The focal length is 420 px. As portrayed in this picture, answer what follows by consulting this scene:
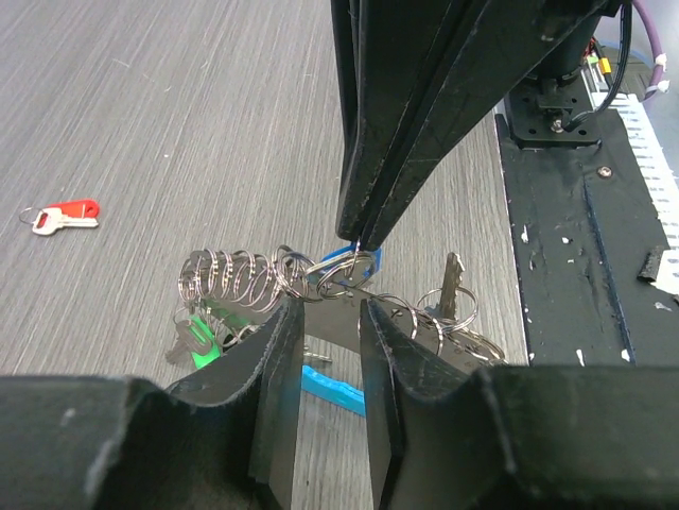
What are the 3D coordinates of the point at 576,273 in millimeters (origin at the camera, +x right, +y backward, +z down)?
(162, -284, 11)

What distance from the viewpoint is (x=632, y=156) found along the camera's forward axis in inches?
13.05

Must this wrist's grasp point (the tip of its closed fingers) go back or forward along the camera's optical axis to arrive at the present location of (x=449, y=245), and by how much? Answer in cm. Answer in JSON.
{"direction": "forward", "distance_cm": 15.3}

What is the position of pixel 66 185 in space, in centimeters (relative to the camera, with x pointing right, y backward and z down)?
(-23.6, -35.5, -6.2)

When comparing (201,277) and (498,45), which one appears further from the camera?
(201,277)

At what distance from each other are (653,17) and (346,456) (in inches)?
20.37

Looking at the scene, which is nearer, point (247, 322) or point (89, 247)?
point (247, 322)

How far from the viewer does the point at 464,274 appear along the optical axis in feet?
0.946

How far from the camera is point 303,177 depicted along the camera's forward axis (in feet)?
1.129

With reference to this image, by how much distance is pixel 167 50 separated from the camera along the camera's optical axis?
17.74 inches

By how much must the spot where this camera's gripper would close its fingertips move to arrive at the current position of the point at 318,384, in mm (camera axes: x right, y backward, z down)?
(-9, -90, 54)

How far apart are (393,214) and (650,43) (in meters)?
0.440

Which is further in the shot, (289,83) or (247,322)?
(289,83)

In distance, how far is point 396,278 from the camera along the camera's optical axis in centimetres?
29.0

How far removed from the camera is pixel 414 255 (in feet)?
0.982

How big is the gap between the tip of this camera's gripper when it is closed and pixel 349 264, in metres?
0.017

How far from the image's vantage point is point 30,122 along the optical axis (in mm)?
400

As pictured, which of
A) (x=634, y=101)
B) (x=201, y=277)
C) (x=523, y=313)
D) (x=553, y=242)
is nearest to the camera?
(x=201, y=277)

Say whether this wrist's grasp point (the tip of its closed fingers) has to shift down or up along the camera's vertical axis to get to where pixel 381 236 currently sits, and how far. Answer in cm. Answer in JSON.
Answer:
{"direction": "up", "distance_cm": 2.4}

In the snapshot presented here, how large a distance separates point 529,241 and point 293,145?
209 mm

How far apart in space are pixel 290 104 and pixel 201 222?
14.8 cm

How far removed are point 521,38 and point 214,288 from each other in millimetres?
140

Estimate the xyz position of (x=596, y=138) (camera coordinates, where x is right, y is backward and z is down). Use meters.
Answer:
(0.210, -0.338, -0.097)

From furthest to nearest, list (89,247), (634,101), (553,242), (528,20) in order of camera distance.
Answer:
1. (634,101)
2. (89,247)
3. (553,242)
4. (528,20)

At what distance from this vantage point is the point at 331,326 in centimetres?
17.2

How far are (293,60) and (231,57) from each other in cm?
6.7

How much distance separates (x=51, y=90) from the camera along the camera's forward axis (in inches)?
16.71
